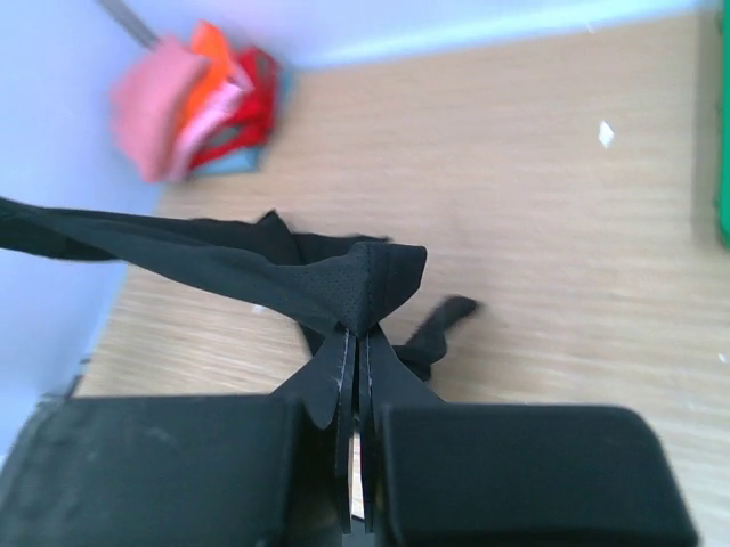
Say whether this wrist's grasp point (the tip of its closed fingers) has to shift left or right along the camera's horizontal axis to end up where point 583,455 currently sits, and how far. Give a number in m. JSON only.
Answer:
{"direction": "right", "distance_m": 0.018}

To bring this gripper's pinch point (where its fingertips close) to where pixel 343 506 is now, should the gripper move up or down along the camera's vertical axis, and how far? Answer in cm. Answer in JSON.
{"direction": "down", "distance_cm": 2.0}

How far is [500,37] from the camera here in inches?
26.01

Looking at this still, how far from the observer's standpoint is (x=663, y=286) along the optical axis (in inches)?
17.93

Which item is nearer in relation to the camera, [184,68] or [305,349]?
[305,349]

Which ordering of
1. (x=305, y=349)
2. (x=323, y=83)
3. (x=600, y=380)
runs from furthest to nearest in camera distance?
(x=323, y=83) → (x=305, y=349) → (x=600, y=380)

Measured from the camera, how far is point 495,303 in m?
0.522

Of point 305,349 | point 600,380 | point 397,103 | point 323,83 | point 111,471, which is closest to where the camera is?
point 111,471

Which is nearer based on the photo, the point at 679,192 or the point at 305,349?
the point at 679,192

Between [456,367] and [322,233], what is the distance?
0.283 meters

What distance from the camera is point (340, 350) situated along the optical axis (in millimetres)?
108

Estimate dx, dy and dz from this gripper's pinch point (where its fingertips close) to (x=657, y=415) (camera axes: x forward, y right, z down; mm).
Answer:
(270, 279, 117)

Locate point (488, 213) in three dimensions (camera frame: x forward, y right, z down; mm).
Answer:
(565, 154, -75)

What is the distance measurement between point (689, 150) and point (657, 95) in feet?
0.284

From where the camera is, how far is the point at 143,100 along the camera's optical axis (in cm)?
73.9

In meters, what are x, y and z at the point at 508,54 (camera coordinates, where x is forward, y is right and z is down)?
(0.642, 0.205, -0.317)

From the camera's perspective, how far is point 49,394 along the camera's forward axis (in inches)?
32.68

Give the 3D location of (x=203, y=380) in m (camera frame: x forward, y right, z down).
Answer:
(0.662, -0.243, 0.159)

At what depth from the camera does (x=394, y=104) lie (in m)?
0.698

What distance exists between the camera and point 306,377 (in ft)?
0.296

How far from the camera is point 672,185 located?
48.7 cm

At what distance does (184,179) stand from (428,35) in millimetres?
512

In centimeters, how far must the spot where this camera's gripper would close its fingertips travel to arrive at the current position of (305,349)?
47.4

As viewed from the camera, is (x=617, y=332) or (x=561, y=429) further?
(x=617, y=332)

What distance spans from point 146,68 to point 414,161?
501 mm

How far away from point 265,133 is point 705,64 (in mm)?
644

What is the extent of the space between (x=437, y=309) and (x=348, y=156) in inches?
11.66
